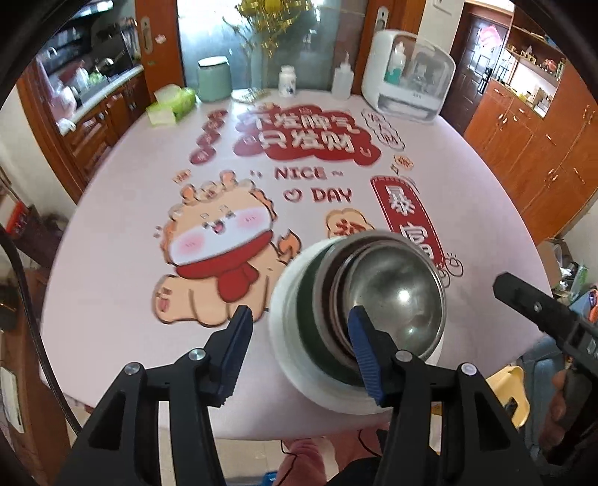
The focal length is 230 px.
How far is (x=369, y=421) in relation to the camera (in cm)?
20.8

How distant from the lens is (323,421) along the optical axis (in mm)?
208

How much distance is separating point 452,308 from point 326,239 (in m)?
0.224

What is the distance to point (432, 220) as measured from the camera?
1.225ft

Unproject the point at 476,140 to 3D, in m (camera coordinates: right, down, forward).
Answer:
(1.740, -1.107, 1.520)

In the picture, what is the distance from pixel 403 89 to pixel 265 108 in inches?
16.07

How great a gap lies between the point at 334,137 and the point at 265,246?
33.2 cm

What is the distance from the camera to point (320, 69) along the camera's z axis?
0.616m

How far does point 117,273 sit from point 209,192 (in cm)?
20.5

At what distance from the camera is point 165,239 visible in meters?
0.309

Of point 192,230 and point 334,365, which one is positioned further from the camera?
point 192,230

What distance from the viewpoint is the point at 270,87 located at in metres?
0.659

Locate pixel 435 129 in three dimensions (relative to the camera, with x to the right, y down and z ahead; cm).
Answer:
(48.0, -43.2, 60.8)

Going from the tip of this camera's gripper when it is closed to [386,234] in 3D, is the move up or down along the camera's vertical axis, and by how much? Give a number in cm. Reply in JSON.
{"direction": "up", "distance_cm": 5.5}

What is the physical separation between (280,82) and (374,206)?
0.501 meters

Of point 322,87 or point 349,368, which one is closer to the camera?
point 349,368

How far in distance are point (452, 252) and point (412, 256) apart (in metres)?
0.208

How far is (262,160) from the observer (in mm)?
413

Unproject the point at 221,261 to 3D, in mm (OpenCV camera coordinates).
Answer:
(-102, 10, 300)

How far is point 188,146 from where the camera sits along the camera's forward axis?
1.422 ft

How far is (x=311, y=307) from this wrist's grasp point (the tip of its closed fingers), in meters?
0.089

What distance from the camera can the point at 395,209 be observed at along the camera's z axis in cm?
37.5

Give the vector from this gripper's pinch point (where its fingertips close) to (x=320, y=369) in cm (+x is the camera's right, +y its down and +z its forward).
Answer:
(2.4, 8.2, 8.0)

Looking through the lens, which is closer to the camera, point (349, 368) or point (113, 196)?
point (349, 368)

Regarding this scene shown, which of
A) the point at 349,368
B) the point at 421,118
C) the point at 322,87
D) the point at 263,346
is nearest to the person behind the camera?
the point at 349,368

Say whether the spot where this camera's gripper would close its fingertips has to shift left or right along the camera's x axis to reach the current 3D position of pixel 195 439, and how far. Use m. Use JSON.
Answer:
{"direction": "left", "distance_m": 0.026}

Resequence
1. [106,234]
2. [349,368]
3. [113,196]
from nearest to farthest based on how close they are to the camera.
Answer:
1. [349,368]
2. [106,234]
3. [113,196]
